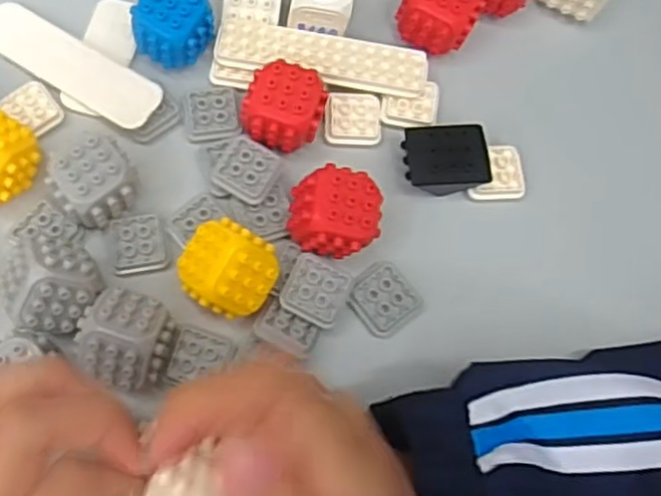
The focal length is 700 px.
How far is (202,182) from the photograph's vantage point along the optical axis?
0.336m

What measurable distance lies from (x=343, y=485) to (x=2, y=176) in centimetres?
20.0

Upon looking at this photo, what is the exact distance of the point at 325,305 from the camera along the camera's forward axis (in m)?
0.314

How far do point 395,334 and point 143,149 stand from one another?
15.0 centimetres

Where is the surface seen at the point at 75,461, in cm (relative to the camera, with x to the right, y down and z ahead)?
(-7.5, 6.2, 20.0)

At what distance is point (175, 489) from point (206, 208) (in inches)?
6.05

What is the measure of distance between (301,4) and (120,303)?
0.169 meters

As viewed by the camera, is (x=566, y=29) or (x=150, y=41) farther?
(x=566, y=29)

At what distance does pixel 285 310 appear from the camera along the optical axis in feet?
1.034

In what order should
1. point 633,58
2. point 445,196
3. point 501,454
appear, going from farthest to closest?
point 633,58, point 445,196, point 501,454

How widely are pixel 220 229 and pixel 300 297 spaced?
0.047m

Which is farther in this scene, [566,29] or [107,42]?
[566,29]

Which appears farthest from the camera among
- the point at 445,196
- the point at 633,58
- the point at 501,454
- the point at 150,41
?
the point at 633,58

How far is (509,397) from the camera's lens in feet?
0.919

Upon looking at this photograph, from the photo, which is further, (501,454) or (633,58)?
(633,58)

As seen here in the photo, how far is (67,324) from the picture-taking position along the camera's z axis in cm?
28.7

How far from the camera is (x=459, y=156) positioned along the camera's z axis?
339 mm

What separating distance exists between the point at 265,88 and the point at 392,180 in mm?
80

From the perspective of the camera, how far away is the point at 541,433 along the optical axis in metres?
0.280

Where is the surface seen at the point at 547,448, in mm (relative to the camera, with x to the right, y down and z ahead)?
(77, 73, 281)

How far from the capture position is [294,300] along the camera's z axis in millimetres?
312

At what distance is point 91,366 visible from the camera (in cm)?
28.0

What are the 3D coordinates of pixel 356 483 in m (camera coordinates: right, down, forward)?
(0.006, 0.064, 0.199)
